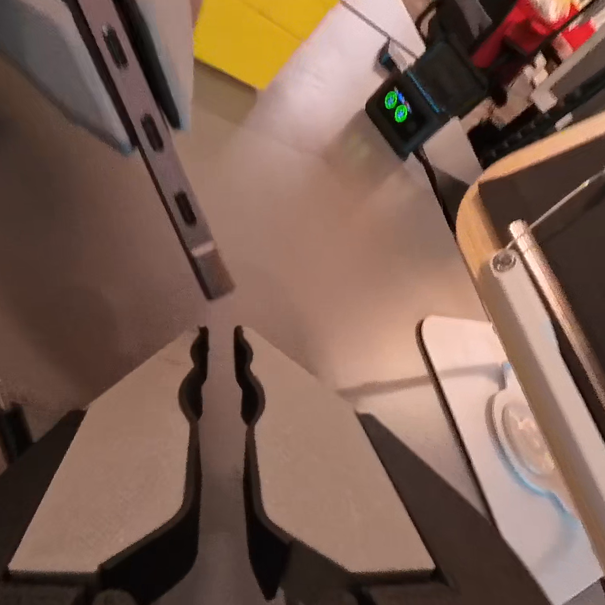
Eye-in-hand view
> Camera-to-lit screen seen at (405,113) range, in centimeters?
The lit screen seen at (405,113) sits about 52.2 cm away.
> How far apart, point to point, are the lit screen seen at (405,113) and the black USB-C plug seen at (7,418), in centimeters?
Straight line: 49.9 cm.
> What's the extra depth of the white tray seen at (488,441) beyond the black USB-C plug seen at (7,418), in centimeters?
Roughly 22.7 cm.
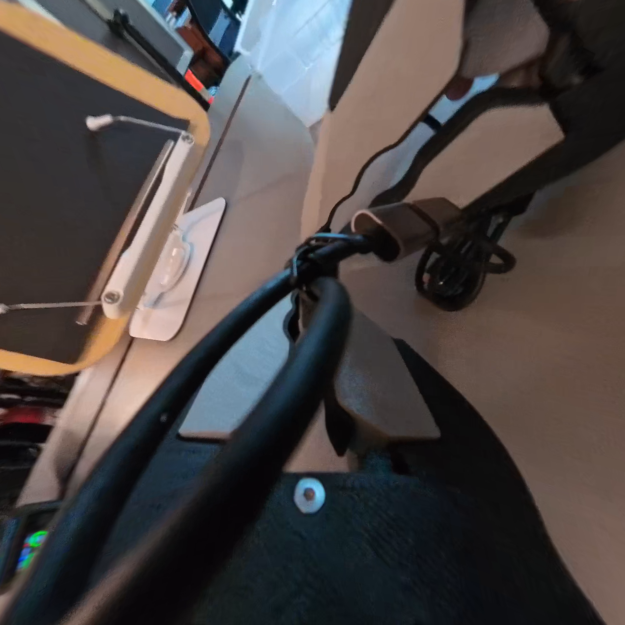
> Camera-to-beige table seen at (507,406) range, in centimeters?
The beige table seen at (507,406) sits about 12.3 cm away.
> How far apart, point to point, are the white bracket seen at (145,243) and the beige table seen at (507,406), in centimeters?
Straight line: 30.2 cm.
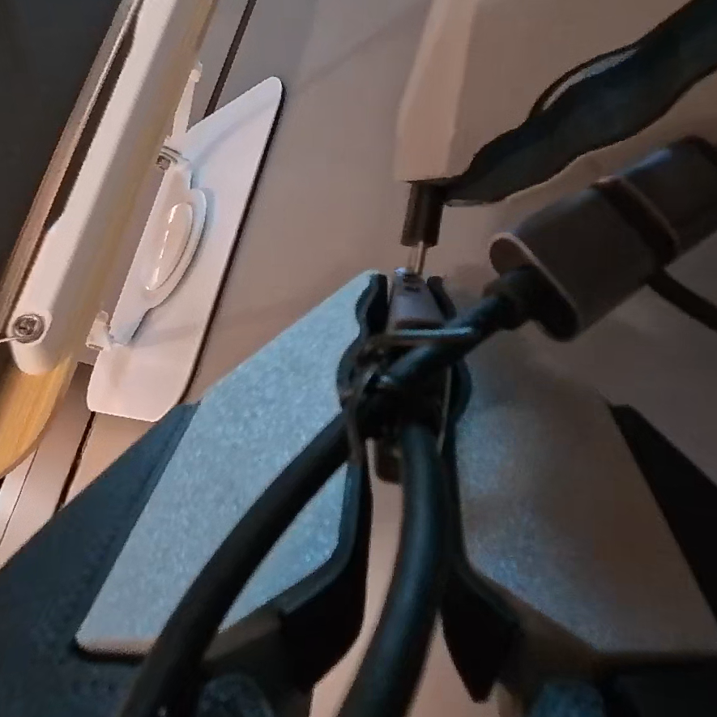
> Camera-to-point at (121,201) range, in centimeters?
The point at (121,201) sits about 29.8 cm away.
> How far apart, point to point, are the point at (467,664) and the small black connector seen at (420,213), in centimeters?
Straight line: 9.8 cm.
